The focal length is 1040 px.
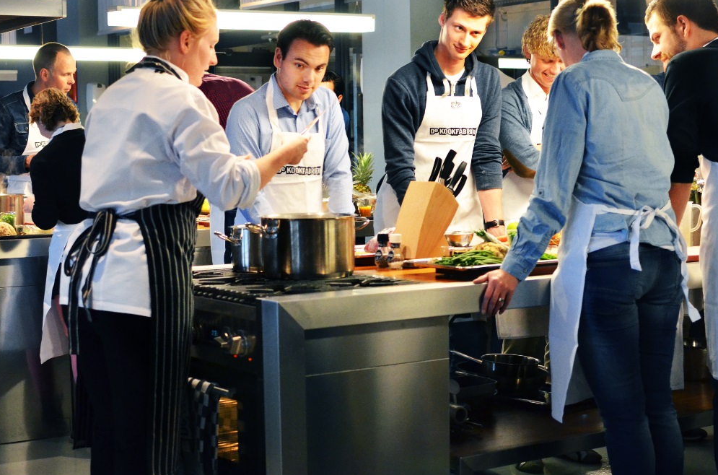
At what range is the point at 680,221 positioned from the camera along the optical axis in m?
3.07

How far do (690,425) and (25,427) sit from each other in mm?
2874

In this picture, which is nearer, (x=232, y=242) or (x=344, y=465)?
(x=344, y=465)

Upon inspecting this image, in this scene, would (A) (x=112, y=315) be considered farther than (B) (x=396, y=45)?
No

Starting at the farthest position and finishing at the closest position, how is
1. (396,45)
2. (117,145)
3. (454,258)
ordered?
(396,45), (454,258), (117,145)

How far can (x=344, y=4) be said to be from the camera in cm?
1036

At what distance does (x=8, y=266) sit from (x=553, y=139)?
9.11 feet

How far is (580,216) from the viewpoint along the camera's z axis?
8.89 ft

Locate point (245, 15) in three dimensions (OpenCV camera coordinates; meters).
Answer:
(-0.59, -1.15, 5.40)

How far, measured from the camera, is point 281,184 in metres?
3.45

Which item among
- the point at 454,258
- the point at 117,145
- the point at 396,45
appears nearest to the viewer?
the point at 117,145

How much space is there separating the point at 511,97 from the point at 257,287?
194 cm

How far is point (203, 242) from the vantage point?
483cm

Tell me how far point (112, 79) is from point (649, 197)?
12245 mm

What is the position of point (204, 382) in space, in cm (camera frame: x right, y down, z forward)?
(-39, 36, 262)

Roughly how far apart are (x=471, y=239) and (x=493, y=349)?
2.79m

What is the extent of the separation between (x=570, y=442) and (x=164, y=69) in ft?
5.20

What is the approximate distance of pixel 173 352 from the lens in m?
2.40

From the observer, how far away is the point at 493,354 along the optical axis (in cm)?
350

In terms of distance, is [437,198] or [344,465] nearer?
[344,465]

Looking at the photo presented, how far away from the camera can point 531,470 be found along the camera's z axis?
403cm

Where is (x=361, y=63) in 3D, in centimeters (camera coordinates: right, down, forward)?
(3, -167, 997)

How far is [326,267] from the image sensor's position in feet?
8.95
